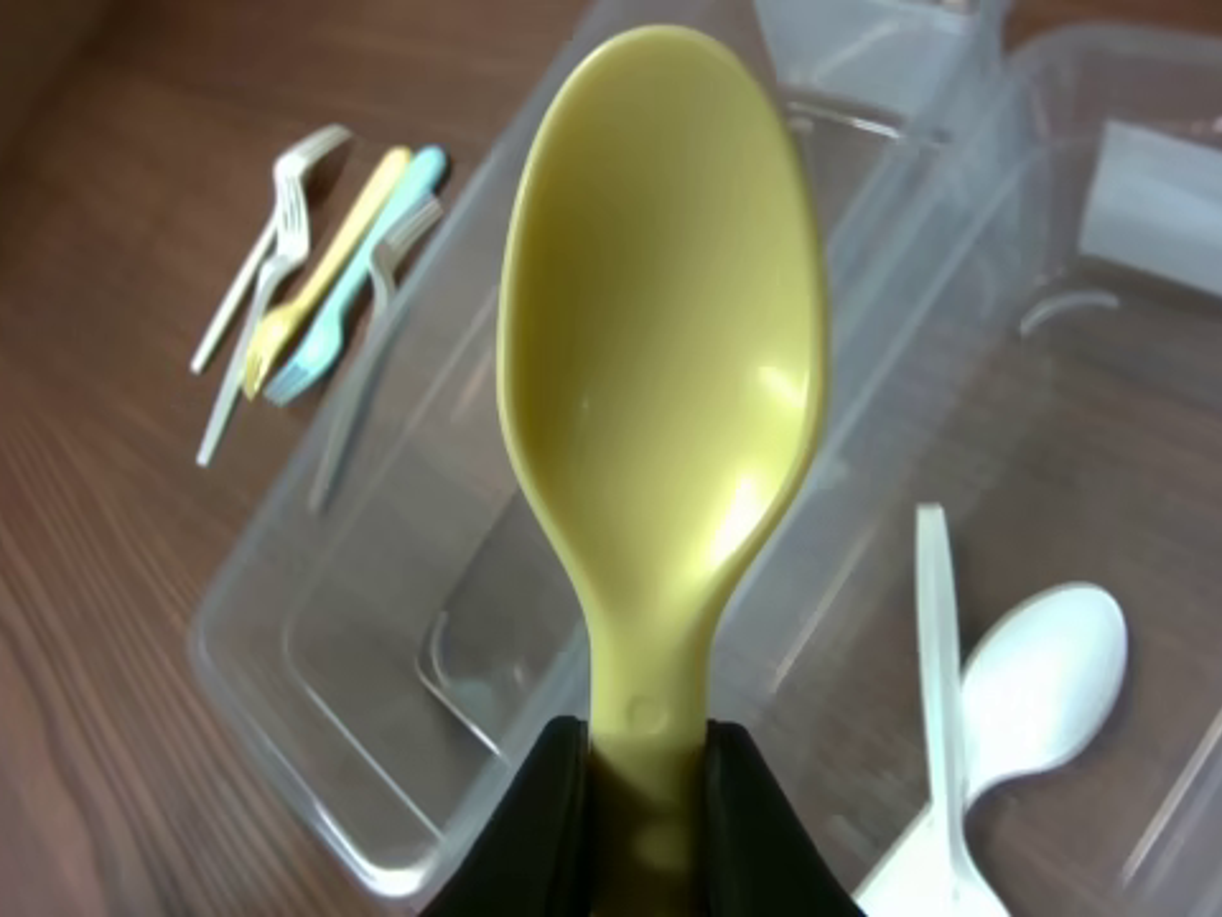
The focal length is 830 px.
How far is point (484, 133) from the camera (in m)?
0.433
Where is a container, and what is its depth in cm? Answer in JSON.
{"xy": [1144, 217], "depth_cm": 24.1}
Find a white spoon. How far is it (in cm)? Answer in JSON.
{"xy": [1047, 663], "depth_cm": 24.7}
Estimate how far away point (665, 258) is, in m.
0.088
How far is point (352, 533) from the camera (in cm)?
30.3
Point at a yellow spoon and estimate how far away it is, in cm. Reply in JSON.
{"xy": [663, 345], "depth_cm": 8.9}
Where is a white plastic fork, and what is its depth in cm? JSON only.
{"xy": [294, 164], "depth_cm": 47.0}
